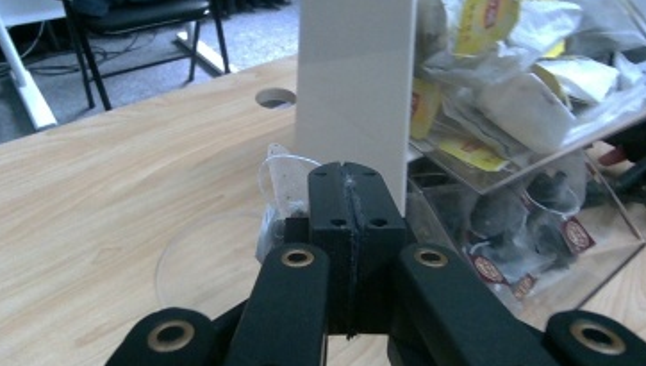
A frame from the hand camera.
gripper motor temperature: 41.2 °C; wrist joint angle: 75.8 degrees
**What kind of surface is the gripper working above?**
It is working above a table with a light wood-grain top.

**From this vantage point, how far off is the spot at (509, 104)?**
15.8 centimetres

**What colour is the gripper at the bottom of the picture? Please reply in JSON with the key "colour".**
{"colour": "black"}

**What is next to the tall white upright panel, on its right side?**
A clear holder filled with small packets is to the right of the panel.

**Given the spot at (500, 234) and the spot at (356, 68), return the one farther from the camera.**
the spot at (500, 234)

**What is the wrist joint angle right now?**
75.8 degrees

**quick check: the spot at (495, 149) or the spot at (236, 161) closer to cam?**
the spot at (495, 149)

